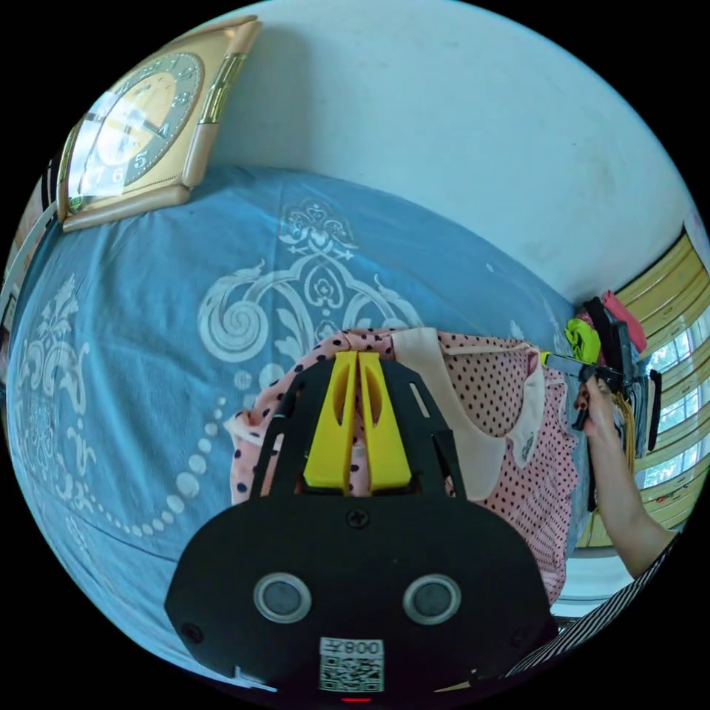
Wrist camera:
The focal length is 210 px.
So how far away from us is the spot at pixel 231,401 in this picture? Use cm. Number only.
14.5
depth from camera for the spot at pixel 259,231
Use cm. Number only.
20.5
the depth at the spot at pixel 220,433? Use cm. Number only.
13.3
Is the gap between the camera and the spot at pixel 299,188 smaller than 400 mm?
Yes.
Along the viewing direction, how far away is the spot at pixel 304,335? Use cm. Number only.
18.6
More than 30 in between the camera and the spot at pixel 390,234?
No.
